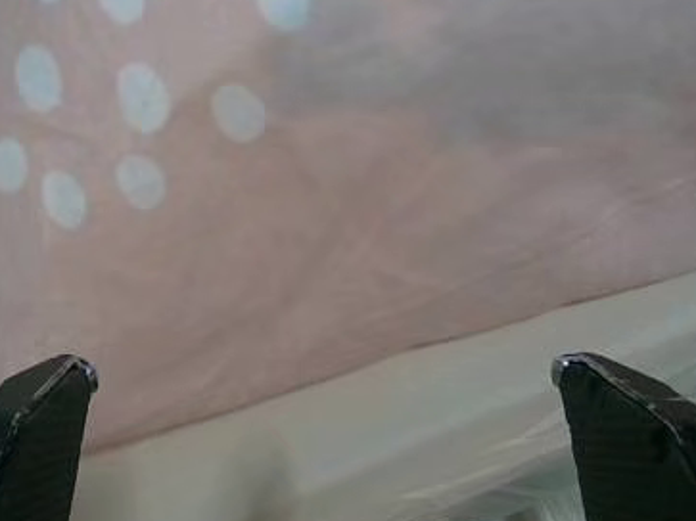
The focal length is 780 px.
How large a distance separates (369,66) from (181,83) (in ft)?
0.150

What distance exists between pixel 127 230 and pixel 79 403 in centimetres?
10.3

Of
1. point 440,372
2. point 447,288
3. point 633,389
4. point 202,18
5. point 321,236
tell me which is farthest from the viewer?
point 440,372

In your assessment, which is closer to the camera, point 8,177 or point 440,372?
point 8,177

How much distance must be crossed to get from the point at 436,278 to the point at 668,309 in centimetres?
9.6

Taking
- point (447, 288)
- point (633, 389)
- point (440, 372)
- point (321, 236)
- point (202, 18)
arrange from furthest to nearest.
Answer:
point (440, 372)
point (447, 288)
point (321, 236)
point (202, 18)
point (633, 389)

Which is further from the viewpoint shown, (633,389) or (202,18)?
(202,18)

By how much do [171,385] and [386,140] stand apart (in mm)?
99

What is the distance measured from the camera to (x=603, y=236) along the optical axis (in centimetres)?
24.8

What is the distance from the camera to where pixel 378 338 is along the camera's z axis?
0.253m

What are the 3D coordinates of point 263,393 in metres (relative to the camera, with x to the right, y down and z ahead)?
(-0.029, 0.045, 0.260)

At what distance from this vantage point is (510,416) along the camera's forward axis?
278 mm

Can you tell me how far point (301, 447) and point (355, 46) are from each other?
144 millimetres

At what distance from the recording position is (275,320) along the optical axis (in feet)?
0.759

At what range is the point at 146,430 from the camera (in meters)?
0.248

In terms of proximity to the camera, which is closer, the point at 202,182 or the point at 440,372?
the point at 202,182

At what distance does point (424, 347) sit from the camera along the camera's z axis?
0.901 ft

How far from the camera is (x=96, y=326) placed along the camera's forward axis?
0.687ft

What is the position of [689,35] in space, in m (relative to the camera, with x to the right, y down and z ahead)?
(0.086, -0.057, 0.207)

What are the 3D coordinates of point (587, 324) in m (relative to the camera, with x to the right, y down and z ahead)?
(0.082, 0.023, 0.278)

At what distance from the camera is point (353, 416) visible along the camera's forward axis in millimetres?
272

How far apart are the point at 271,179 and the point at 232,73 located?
2.9 cm

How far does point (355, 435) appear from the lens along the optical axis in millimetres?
272
